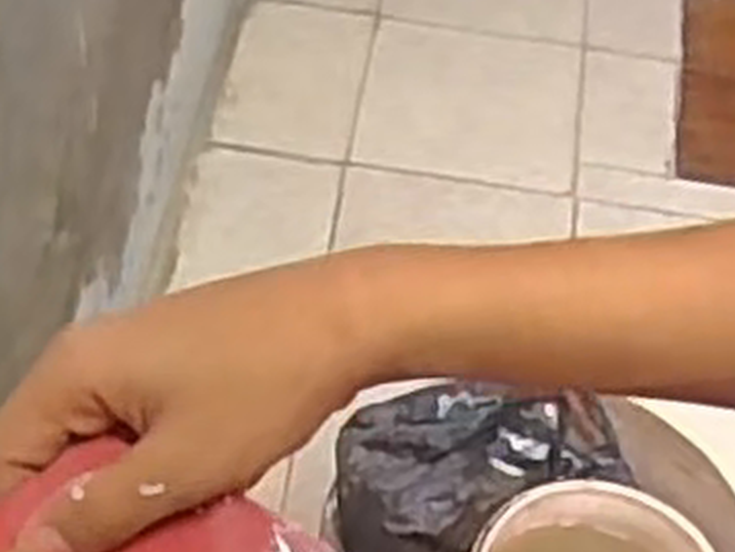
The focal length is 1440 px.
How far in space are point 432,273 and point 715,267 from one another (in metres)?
0.084

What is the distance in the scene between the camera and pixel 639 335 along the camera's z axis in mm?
442

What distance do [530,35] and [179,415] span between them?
173.8 cm

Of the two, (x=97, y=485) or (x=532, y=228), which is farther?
(x=532, y=228)

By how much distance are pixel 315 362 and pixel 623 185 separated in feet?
5.131

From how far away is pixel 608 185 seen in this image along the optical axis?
1930mm

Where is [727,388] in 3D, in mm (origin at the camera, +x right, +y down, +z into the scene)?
(113, 36, 456)

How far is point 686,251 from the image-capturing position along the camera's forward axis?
44.2cm

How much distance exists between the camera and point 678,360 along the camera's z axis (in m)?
0.447

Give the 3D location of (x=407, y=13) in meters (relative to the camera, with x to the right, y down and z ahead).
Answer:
(0.055, -0.370, 2.085)

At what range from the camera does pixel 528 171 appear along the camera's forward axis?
6.289 ft

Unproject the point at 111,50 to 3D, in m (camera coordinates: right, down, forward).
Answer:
(-0.234, -0.206, 1.328)

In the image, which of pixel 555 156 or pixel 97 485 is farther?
pixel 555 156

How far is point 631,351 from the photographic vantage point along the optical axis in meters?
0.445

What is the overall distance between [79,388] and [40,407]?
0.045 feet

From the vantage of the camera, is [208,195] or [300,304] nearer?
[300,304]

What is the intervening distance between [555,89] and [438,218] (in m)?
0.286

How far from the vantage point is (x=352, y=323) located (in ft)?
1.402

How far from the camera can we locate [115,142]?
1.397 m

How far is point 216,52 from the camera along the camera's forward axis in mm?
2085
